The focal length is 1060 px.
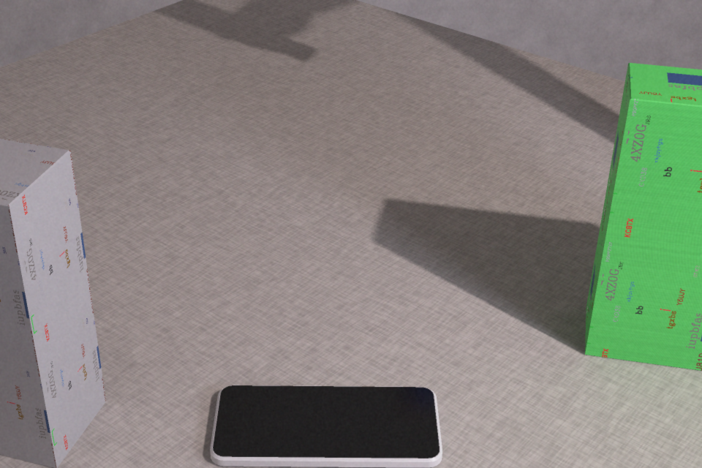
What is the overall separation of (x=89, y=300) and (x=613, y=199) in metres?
0.36

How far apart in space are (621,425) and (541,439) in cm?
6.0

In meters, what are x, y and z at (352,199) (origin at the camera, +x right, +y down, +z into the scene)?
(0.001, -0.032, 0.987)

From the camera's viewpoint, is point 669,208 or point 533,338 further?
point 533,338

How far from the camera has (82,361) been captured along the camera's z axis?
0.70 metres

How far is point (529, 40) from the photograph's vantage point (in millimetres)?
3095

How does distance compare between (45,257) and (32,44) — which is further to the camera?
(32,44)

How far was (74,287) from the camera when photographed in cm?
67.4

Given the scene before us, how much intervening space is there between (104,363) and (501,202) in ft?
1.31

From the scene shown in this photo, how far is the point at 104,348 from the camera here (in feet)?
2.62

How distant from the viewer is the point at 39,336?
64.1 cm

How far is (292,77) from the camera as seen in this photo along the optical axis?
121.1cm

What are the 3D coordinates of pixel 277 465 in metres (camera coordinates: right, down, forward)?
(-0.048, 0.151, 0.697)

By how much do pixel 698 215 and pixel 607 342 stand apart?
125 mm

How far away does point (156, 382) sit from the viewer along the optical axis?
768 mm

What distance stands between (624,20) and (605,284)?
8.209 ft

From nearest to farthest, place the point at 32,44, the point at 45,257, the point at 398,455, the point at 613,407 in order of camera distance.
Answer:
the point at 45,257, the point at 398,455, the point at 613,407, the point at 32,44

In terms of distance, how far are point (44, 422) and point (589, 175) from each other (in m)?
0.58

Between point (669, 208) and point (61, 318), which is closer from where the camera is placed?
point (61, 318)

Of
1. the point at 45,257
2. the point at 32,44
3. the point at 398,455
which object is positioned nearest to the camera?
the point at 45,257

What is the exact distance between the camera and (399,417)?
0.73 metres

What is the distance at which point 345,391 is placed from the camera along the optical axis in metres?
0.75

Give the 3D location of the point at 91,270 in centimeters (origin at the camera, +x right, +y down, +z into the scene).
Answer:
(-21.6, 3.1, 88.3)
